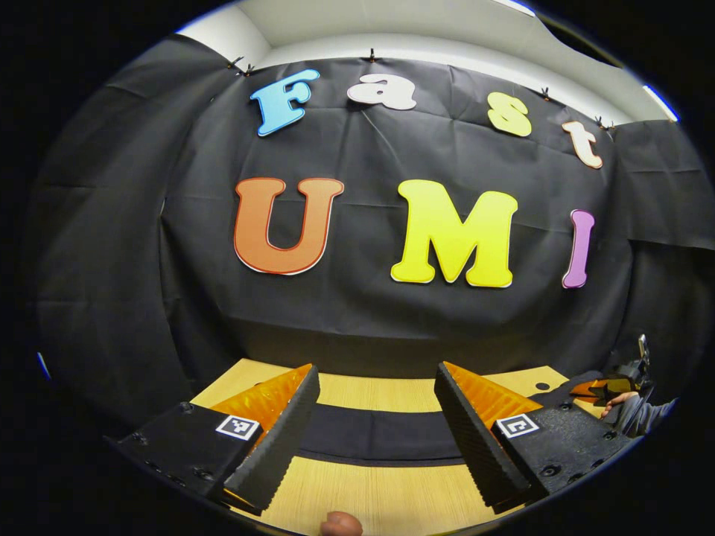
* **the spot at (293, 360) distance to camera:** 653 millimetres
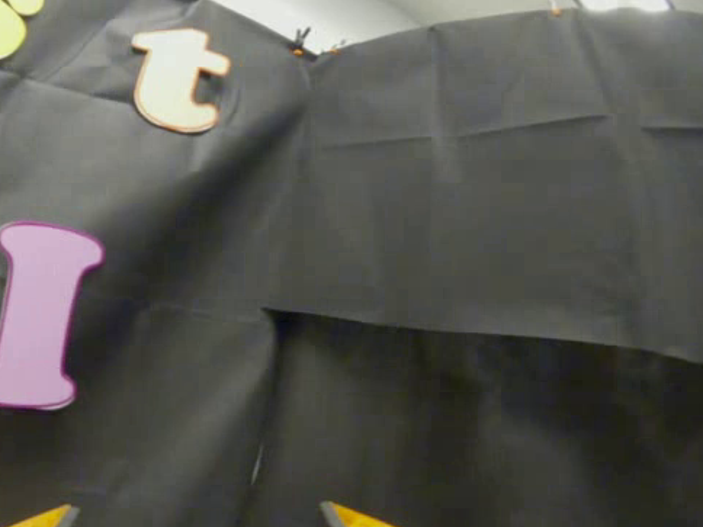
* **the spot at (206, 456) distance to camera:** 751 millimetres
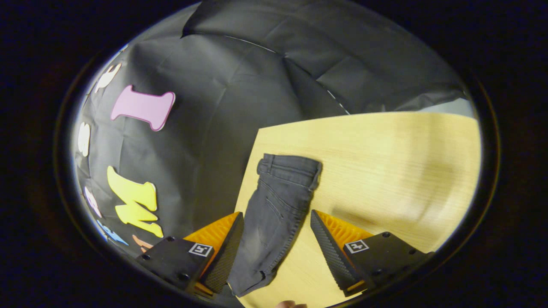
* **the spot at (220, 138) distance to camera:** 497 millimetres
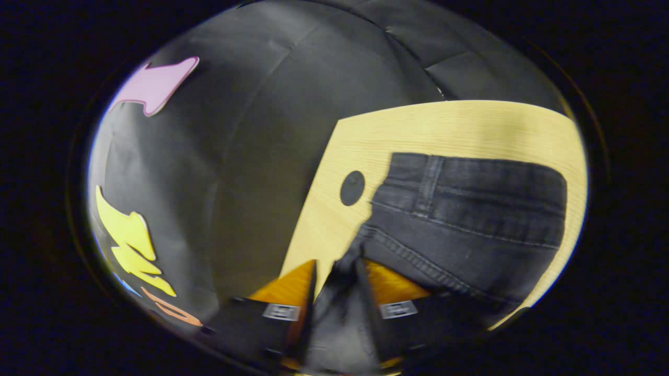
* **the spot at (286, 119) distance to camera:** 298 millimetres
